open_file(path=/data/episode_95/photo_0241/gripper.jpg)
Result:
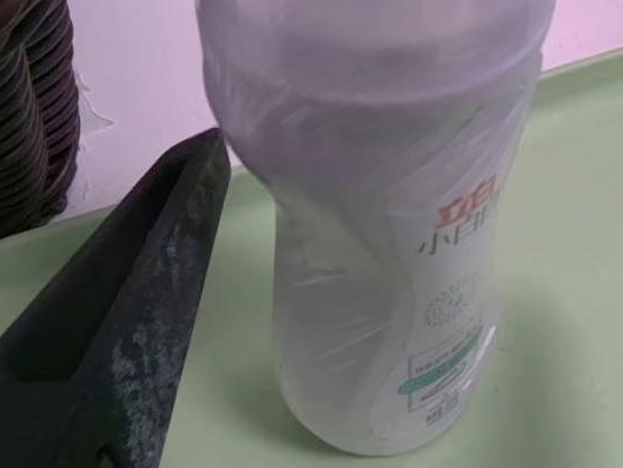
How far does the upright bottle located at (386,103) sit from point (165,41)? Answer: Roughly 20.4 cm.
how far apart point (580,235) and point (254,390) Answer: Just about 9.4 cm.
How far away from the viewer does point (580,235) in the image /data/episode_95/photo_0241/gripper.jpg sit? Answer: 19.5 cm or so.
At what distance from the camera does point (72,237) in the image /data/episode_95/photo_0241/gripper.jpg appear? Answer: It's about 20.0 cm away.
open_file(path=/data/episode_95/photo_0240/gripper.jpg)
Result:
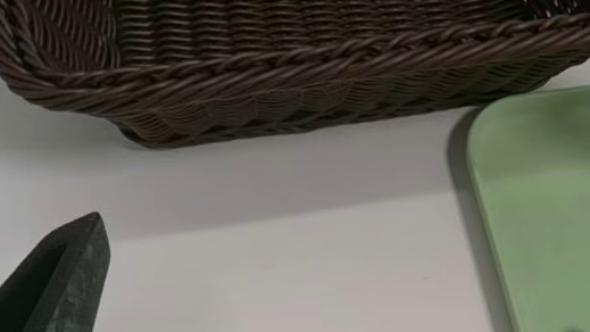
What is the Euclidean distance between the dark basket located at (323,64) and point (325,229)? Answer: Around 10.3 cm, point to point.
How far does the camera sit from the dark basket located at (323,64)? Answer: It's roughly 29.8 cm from the lens.
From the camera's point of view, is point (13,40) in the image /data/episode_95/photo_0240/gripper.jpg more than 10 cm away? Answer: yes
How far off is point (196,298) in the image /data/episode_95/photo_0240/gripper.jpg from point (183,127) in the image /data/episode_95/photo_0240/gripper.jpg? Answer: Just about 8.4 cm.
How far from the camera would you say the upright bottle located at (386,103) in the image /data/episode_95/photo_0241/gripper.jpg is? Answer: Approximately 7.3 cm.
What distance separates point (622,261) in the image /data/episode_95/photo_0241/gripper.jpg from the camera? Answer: It's about 18.8 cm away.
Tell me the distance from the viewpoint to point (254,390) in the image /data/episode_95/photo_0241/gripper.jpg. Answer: Around 18.0 cm.
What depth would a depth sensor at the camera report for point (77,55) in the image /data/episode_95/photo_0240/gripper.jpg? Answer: Somewhere near 36.9 cm.
